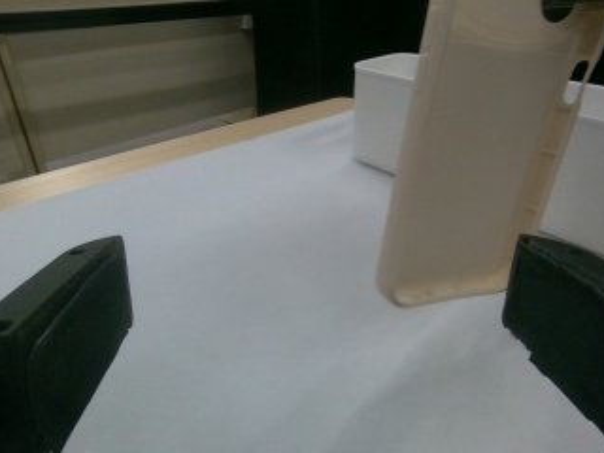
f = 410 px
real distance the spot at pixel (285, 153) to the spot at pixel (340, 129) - 10.2 centimeters.
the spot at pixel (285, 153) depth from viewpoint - 43.3 centimeters.
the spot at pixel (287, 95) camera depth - 145.1 centimeters.
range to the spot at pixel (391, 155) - 39.0 centimeters.
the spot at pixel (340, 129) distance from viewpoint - 50.1 centimeters.
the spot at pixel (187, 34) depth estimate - 151.2 centimeters.
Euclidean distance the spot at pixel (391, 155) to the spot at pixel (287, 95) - 114.1 centimeters.
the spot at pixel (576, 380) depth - 7.9 centimeters.
